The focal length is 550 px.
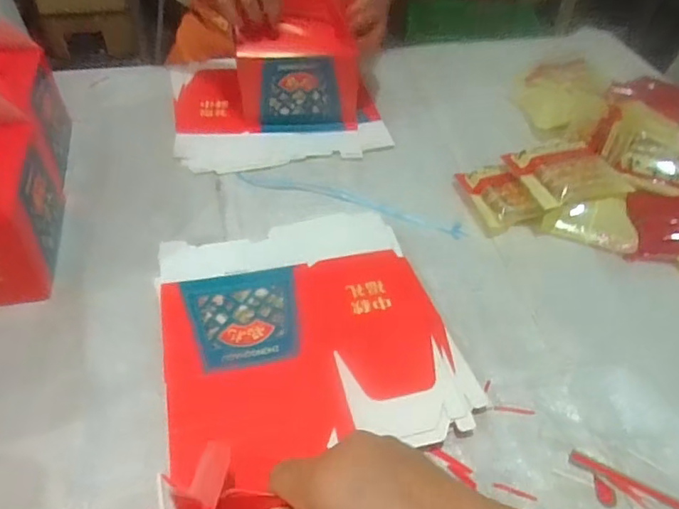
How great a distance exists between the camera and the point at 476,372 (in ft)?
1.81

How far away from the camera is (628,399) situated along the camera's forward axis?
532mm

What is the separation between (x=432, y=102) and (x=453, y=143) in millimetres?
113

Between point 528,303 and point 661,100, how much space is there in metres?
0.40

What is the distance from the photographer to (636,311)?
603mm

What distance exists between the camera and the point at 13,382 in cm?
51.0

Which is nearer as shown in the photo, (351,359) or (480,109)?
(351,359)

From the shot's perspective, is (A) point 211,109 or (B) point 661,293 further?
(A) point 211,109

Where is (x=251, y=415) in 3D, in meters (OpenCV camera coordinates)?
(-0.079, 0.145, 0.496)

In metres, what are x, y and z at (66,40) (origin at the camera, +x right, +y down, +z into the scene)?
(-0.958, -0.750, 1.939)

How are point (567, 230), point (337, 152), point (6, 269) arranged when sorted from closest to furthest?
1. point (6, 269)
2. point (567, 230)
3. point (337, 152)

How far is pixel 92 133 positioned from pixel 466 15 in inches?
62.94

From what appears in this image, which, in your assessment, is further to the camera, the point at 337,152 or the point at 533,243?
the point at 337,152

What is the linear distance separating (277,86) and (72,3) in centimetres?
146.8

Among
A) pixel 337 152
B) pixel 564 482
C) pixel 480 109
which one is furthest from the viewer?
pixel 480 109

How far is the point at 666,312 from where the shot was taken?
60.3 centimetres

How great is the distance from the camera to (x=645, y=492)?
0.47 meters

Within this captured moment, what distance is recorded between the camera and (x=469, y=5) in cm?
195.6

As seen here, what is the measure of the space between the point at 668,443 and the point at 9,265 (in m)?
0.65

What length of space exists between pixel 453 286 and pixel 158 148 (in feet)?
1.43

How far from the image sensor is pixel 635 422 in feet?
1.70

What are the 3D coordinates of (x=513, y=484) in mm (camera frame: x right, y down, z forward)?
(150, 199, 477)

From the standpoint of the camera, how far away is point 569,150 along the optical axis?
695 mm
